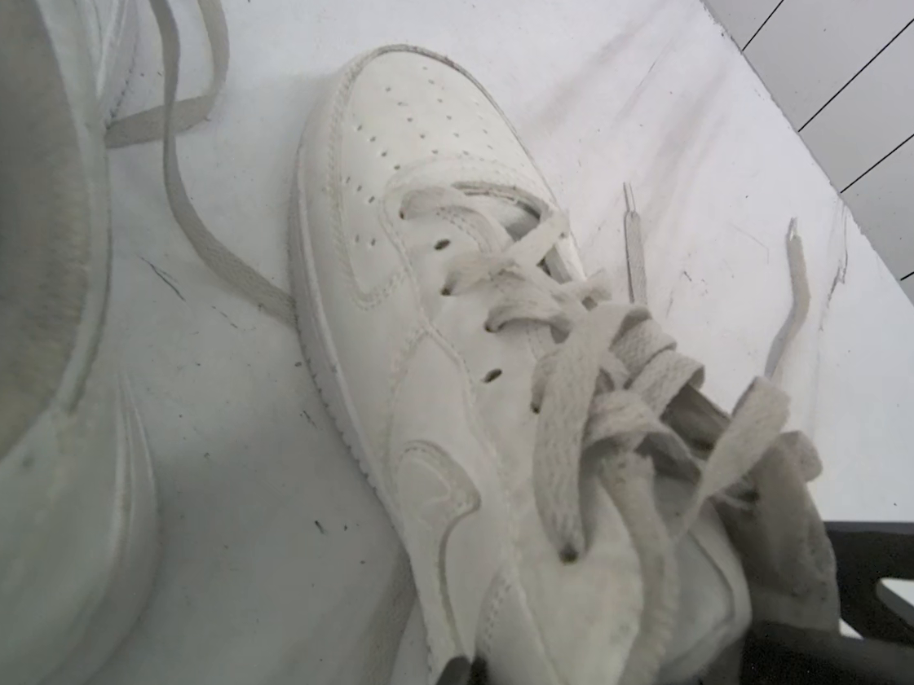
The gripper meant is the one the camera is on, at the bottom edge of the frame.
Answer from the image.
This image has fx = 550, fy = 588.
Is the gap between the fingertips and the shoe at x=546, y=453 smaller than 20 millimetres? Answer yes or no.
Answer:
No.
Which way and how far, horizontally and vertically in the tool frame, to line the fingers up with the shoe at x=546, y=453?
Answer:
Right by 1 millimetre and up by 38 millimetres.
